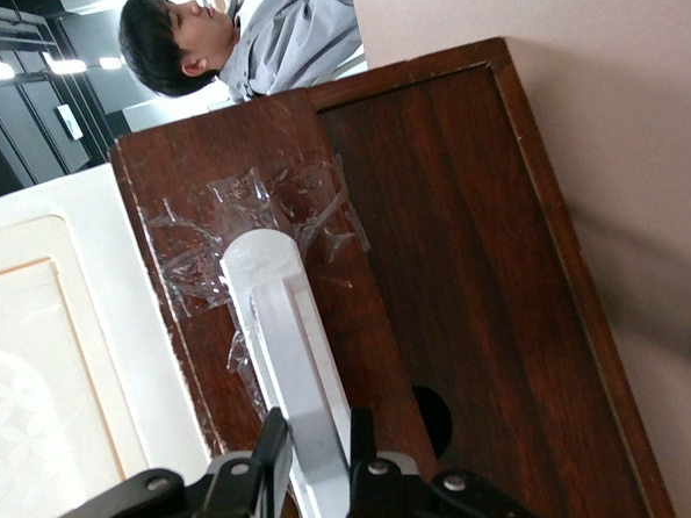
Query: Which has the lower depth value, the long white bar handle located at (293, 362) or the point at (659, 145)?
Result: The long white bar handle located at (293, 362) is closest.
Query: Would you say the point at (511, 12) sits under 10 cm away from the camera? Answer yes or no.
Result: no
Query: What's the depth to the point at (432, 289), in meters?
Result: Roughly 0.239 m from the viewpoint.
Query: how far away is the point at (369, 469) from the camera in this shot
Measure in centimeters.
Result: It's roughly 11.4 cm from the lens.
